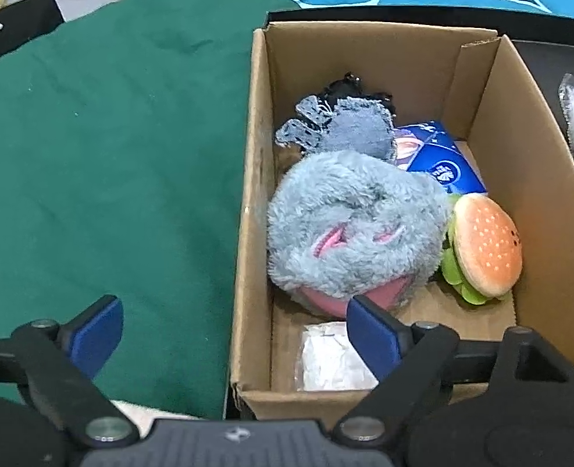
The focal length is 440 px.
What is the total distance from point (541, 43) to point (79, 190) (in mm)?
441

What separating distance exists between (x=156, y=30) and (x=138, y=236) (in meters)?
0.239

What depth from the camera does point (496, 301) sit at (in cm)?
21.9

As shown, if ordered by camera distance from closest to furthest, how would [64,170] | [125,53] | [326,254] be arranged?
[326,254], [64,170], [125,53]

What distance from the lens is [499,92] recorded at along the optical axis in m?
0.226

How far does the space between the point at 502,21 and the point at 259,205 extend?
1.073ft

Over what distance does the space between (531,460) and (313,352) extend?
5.46 inches

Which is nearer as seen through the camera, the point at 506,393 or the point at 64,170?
the point at 506,393

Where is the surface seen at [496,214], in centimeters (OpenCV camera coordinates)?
(11.2, -0.8, 21.2)

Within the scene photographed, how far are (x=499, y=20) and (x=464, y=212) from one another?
0.248 m

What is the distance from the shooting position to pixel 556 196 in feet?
0.583

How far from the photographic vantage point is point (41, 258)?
0.886 feet

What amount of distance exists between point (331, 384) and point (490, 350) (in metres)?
0.098

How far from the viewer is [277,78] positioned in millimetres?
247

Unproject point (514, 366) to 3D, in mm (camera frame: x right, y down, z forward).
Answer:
(48, 28, 79)

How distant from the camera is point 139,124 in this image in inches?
12.87

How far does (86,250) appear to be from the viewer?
272mm

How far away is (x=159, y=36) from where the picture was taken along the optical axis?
1.262ft

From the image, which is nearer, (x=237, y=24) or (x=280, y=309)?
(x=280, y=309)

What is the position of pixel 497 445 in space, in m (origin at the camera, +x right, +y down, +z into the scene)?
(0.033, 0.033, 0.055)

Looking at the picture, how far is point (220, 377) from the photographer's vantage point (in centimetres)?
22.9

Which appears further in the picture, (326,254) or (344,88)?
(344,88)

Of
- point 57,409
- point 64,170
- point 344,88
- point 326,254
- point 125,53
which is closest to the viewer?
point 57,409
